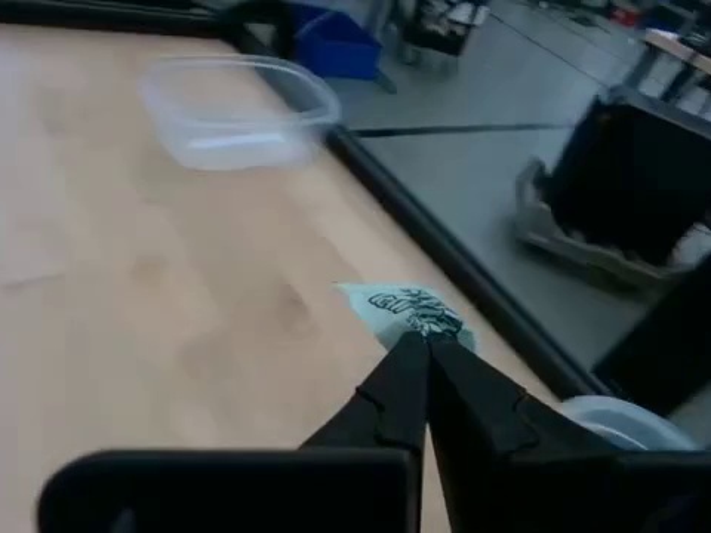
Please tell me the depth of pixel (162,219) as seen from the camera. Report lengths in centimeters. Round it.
approximately 31 cm
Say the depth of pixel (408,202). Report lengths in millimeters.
approximately 377 mm
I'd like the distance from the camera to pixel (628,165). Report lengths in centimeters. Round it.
approximately 175 cm
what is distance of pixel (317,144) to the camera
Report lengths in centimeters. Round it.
approximately 40 cm
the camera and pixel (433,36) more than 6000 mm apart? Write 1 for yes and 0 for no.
0
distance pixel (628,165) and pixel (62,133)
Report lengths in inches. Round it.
approximately 75 in
